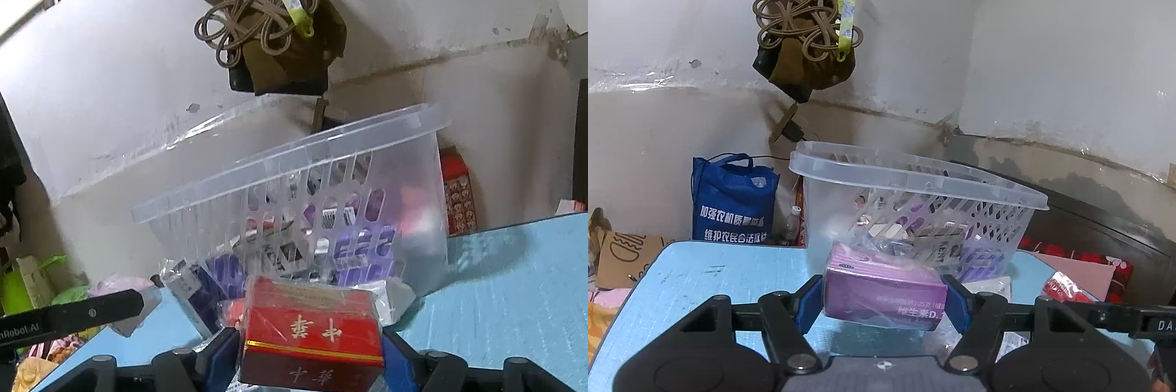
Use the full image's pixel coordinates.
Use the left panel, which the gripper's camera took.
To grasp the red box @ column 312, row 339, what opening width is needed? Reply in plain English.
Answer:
I'd say 48 mm.
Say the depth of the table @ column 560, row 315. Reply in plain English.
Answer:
About 181 mm from the camera.
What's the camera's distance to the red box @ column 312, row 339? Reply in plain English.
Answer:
Around 119 mm.
